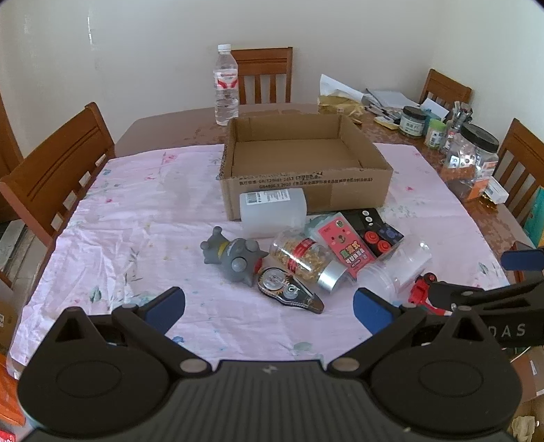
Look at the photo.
<question>Can you tell me which is farther away, pixel (477, 261) or pixel (344, 396)?</question>
<answer>Pixel (477, 261).</answer>
<question>I want to know how far pixel (158, 245) is from the camera.</question>
<answer>345 millimetres.</answer>
<question>Range to pixel (121, 29)?</question>
<answer>923 millimetres.</answer>
<question>Compute the depth of pixel (291, 335) in camera coordinates.</question>
<answer>258 millimetres.</answer>
<question>240 millimetres — is pixel (261, 166) closer than that to the camera? Reply YES or NO.</question>
<answer>NO.</answer>
<question>Pixel (121, 293) — depth?</question>
<answer>283 millimetres.</answer>
<question>dist pixel (158, 245) to pixel (344, 396)?</question>
<answer>348 millimetres.</answer>
